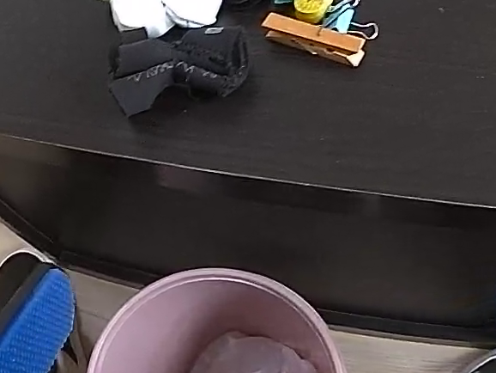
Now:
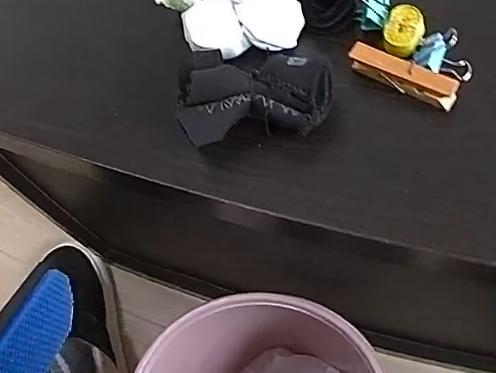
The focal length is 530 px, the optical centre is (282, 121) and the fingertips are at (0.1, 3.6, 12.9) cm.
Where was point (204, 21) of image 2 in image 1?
[129, 3]
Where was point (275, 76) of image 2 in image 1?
[194, 45]
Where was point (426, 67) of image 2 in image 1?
[334, 29]
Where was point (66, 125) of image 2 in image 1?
[8, 113]
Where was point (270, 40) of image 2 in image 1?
[191, 18]
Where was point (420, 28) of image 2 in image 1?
out of view
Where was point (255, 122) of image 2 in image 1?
[179, 89]
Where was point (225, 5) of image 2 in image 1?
out of view
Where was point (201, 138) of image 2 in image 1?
[131, 108]
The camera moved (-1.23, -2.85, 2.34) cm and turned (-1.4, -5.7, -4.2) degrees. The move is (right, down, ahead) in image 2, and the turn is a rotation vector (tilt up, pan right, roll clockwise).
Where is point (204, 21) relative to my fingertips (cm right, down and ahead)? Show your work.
In image 1: (129, 3)
Lens distortion: too large to triangulate
Estimated depth ≈ 28.6 cm
Right of the camera = (x - centre x) × depth / focal length = (204 - 282) × 28.6 / 530 = -4.2 cm
Down from the camera = (y - centre y) × depth / focal length = (21 - 121) × 28.6 / 530 = -5.4 cm
Offset = (right, down, depth) - fingertips = (-4.2, -5.4, 28.6) - (0.1, 3.6, 12.9) = (-4.3, -9.0, 15.7) cm
Would closing now pinch that exact spot? no
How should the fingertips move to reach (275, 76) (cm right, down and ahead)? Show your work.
In image 1: (194, 45)
Lens distortion: small
With the camera's turn undone = (194, 45) rotated by (1.4, 5.7, 4.2) degrees = (253, 28)
Parallax in y = 28 - 76 = -48 px
Pixels from centre = 28 - 121 = -93 px
Depth = (focal length × move down - pixels from centre × move ahead) / parallax = (530 × (-2.85) - (-93) × 2.34) / (-48) = (-1510.5 - (-217.62)) / (-48) = -1292.88 / (-48) = 26.9 cm
Right of the camera = (x - centre x) × depth / focal length = (275 - 282) × 26.9 / 530 = -0.4 cm
Down from the camera = (y - centre y) × depth / focal length = (76 - 121) × 26.9 / 530 = -2.3 cm
Offset = (right, down, depth) - fingertips = (-0.4, -2.3, 26.9) - (0.1, 3.6, 12.9) = (-0.5, -5.9, 14.0) cm
Would closing now pinch that exact spot? no
